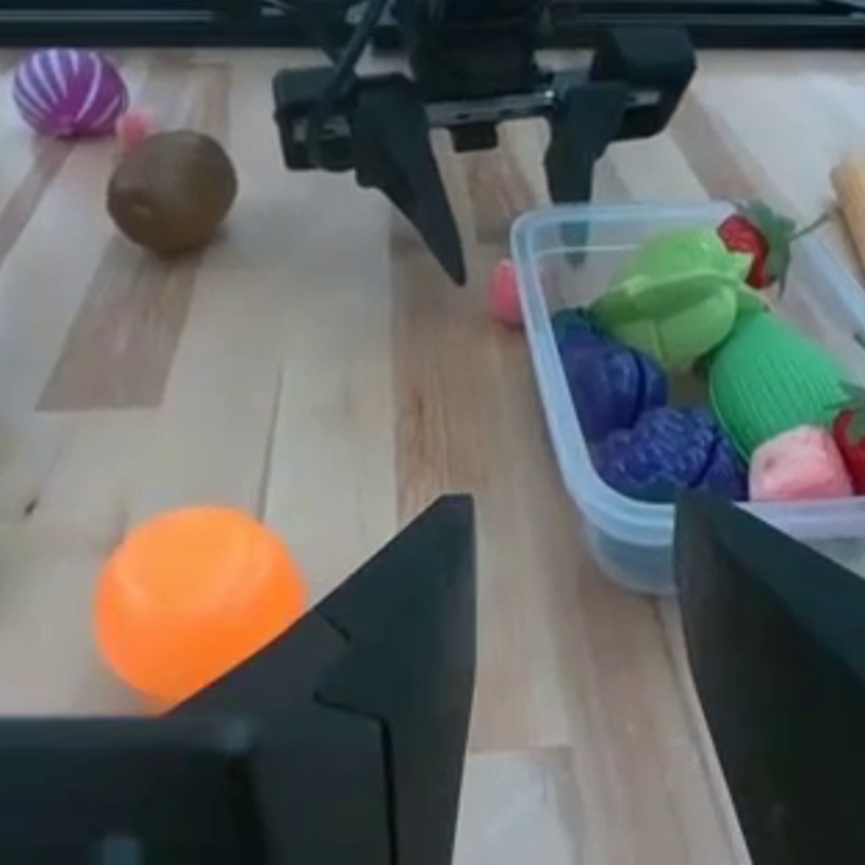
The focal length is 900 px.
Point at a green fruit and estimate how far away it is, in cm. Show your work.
Position in the image: (774, 375)
Edge pixels: (710, 402), (826, 355)
Span in the image = √((826 - 710)² + (402 - 355)²) = 125 px
Physical span ≈ 4.0 cm
Depth = focal length · physical span / span in the image = 900 · 4.0 / 125 = 28.8 cm
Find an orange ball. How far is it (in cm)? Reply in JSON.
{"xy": [201, 586], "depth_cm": 22.0}
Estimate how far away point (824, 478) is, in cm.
24.3
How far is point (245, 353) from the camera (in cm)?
36.5
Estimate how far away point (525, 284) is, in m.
0.318
